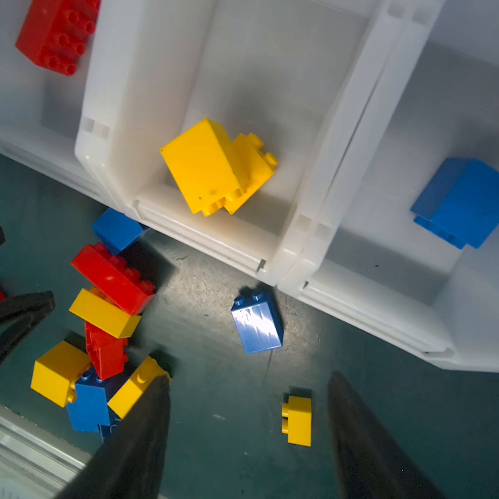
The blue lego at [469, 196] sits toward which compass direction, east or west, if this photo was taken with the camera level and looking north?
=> east
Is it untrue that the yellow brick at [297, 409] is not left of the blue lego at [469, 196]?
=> yes
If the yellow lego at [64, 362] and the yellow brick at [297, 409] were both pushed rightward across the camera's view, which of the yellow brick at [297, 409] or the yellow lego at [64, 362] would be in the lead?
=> the yellow brick
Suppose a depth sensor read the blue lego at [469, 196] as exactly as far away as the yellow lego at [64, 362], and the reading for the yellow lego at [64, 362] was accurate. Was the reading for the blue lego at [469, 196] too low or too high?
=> too high
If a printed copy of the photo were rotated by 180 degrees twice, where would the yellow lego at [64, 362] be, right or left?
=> left
